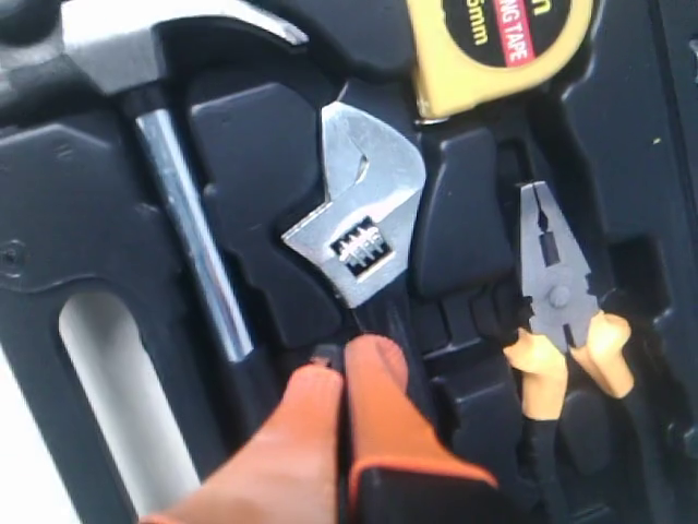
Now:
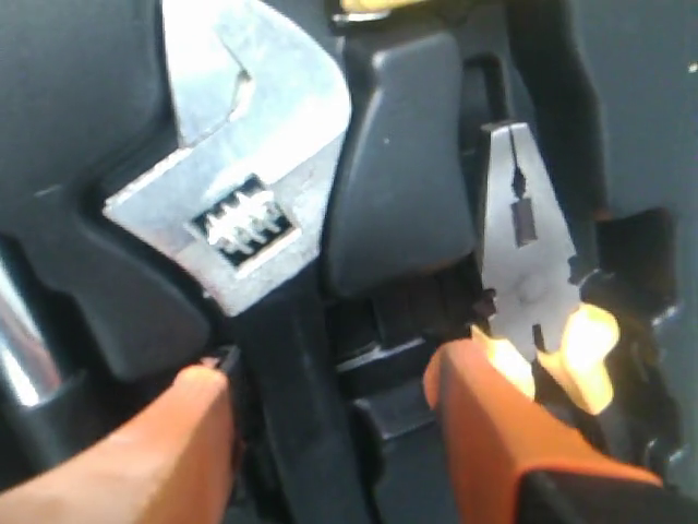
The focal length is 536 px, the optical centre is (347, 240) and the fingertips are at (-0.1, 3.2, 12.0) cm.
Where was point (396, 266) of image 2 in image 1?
[459, 277]
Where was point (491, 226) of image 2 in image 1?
[525, 252]
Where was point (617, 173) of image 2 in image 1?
[608, 207]
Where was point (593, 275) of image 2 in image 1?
[612, 293]
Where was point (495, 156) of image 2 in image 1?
[524, 203]
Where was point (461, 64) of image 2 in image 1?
[496, 145]
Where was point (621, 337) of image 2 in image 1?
[632, 336]
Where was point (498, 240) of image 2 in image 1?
[532, 262]
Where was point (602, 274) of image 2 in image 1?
[618, 291]
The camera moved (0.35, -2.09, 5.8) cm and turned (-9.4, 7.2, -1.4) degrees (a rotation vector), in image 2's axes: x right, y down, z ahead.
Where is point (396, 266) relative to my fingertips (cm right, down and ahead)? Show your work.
Match in image 1: (459, 277)
Lens distortion: small
With the camera's turn undone = (459, 277) rotated by (9.4, -7.2, 1.4) degrees = (390, 191)
Disparity in y = 191 - 266 = -75 px
Pixels from centre = 191 - 240 = -49 px
Depth = (focal length * move down - pixels from centre * move ahead) / disparity = (536 * (-2.09) - (-49) * 5.8) / (-75) = (-1120.24 - (-284.2)) / (-75) = -836.04 / (-75) = 11.1 cm
Right of the camera = (x - centre x) * depth / focal length = (396 - 347) * 11.1 / 536 = 1.0 cm
Down from the camera = (y - centre y) * depth / focal length = (266 - 240) * 11.1 / 536 = 0.5 cm
Offset = (right, down, depth) - fingertips = (1.0, 0.5, 11.1) - (-0.1, 3.2, 12.0) = (1.1, -2.7, -0.9) cm
Between the fingers? no
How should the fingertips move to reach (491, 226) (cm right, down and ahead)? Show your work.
Match in image 1: (525, 252)
Lens distortion: small
With the camera's turn undone = (525, 252) rotated by (9.4, -7.2, 1.4) degrees = (455, 168)
Disparity in y = 168 - 226 = -58 px
Pixels from centre = 168 - 240 = -72 px
Depth = (focal length * move down - pixels from centre * move ahead) / disparity = (536 * (-2.09) - (-72) * 5.8) / (-58) = (-1120.24 - (-417.6)) / (-58) = -702.64 / (-58) = 12.1 cm
Right of the camera = (x - centre x) * depth / focal length = (491 - 347) * 12.1 / 536 = 3.3 cm
Down from the camera = (y - centre y) * depth / focal length = (226 - 240) * 12.1 / 536 = -0.3 cm
Offset = (right, down, depth) - fingertips = (3.3, -0.3, 12.1) - (-0.1, 3.2, 12.0) = (3.4, -3.5, 0.1) cm
Between the fingers? no
